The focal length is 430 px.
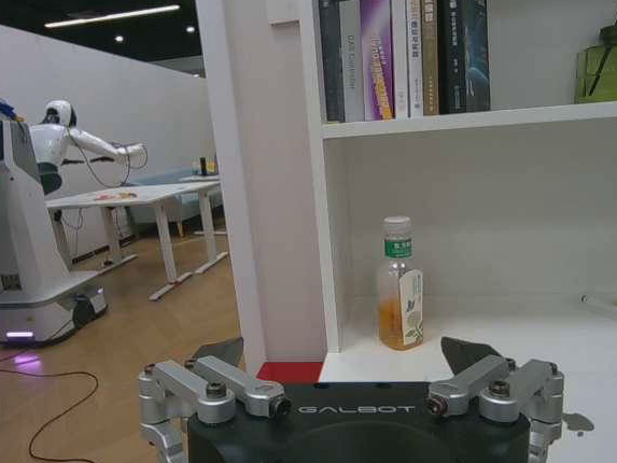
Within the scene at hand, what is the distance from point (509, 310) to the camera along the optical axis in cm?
72.7

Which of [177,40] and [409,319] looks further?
[177,40]

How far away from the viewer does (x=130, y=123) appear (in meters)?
5.120

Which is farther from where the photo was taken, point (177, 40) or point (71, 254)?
point (177, 40)

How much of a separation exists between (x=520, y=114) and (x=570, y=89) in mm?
270

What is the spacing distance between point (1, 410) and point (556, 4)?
7.960 ft

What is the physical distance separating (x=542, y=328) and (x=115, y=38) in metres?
6.491

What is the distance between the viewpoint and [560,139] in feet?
2.347

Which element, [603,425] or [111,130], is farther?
[111,130]

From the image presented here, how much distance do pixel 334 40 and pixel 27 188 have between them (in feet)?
7.813

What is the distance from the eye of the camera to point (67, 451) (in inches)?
61.42

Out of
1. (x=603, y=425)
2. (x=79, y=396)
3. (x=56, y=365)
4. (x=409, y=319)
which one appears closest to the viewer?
(x=603, y=425)

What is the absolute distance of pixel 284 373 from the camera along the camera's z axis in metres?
0.890

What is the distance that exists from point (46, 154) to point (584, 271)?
2.880 metres

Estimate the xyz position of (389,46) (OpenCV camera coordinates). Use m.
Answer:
(0.111, -0.253, 0.583)

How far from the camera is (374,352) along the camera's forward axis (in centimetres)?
63.0

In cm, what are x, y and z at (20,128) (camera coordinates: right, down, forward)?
(-157.2, -56.1, 236.5)

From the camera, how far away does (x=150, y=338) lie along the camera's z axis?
8.004ft

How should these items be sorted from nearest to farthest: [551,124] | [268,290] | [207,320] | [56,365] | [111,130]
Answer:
[551,124], [268,290], [56,365], [207,320], [111,130]

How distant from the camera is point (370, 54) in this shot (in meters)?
0.591

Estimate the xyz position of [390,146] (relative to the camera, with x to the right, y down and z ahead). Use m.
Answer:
(0.151, -0.155, 0.777)

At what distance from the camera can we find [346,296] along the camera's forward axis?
28.95 inches

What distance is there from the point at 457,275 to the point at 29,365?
238.5 centimetres
